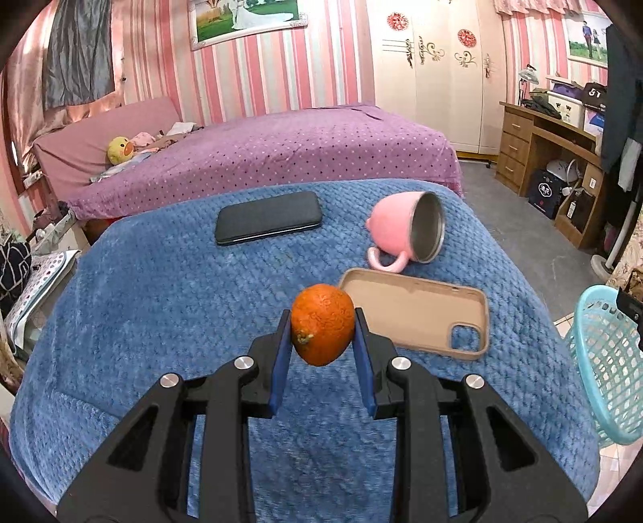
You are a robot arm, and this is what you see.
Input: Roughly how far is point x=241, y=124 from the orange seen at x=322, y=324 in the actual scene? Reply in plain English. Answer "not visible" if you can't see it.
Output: roughly 1.98 m
